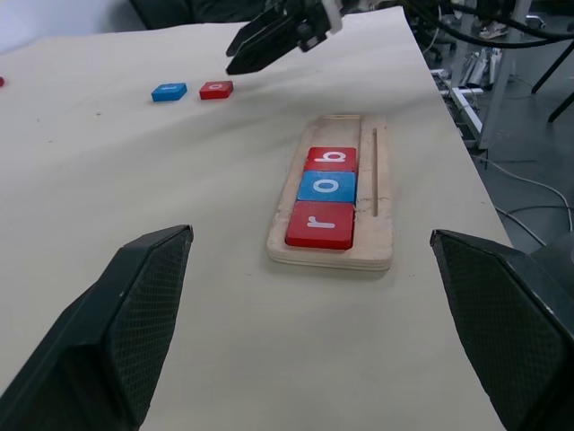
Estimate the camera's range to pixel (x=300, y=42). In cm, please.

Looks like 31.0 cm.

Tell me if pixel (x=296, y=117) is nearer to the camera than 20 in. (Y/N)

Y

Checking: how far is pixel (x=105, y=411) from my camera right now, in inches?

Close to 2.4 in.

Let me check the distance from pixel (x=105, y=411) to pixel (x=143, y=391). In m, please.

Around 0.009 m.

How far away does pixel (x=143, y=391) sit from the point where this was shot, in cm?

Its depth is about 6.9 cm.

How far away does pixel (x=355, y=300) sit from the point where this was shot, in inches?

6.1 in or so.

